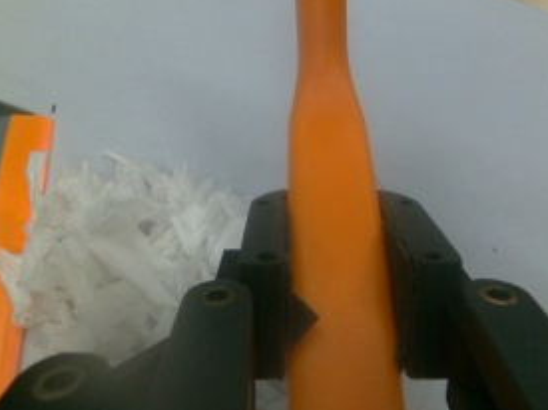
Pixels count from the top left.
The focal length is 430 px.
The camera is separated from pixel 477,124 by 207 millimetres.
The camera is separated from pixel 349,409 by 76 millimetres.
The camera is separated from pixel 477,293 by 70 millimetres.
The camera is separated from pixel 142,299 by 150 millimetres.
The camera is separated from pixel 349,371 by 79 millimetres.
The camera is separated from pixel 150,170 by 190 millimetres.
